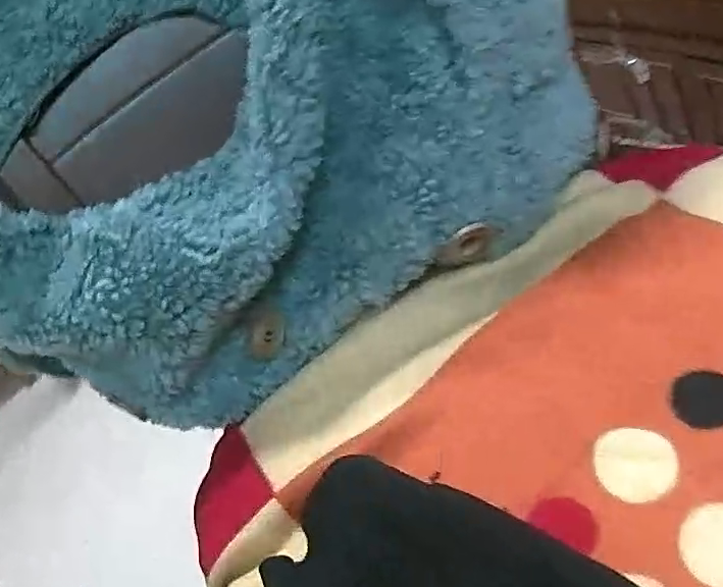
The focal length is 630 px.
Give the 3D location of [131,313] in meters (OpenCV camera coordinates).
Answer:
(-0.114, 0.005, 0.299)

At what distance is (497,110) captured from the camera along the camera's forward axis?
0.307 m

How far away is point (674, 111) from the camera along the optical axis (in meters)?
0.890

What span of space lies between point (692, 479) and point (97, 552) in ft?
4.595

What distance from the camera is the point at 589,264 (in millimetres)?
308

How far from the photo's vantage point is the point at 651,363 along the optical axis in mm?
245

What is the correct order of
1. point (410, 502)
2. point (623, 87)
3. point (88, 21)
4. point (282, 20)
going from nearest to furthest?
1. point (410, 502)
2. point (282, 20)
3. point (88, 21)
4. point (623, 87)

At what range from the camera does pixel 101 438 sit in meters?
1.629

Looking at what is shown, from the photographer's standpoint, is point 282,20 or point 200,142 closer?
point 282,20

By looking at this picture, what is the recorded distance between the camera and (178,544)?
1.145m

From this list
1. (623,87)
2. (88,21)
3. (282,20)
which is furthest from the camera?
(623,87)

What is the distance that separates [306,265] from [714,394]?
8.32 inches

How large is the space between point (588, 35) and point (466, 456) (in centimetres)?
94.9

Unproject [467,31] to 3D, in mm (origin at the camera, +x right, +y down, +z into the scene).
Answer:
(45, -128, 282)

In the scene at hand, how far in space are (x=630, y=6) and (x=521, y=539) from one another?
2.972 ft

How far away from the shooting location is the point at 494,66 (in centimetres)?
29.3

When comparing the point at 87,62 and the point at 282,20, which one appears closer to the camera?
the point at 282,20

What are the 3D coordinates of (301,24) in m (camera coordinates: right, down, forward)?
(-0.033, -0.134, 0.292)

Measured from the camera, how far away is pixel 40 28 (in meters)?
0.319

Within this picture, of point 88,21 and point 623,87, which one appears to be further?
point 623,87

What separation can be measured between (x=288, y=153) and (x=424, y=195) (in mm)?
69

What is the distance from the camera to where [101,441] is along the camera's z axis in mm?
1619

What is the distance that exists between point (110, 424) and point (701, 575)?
1712mm
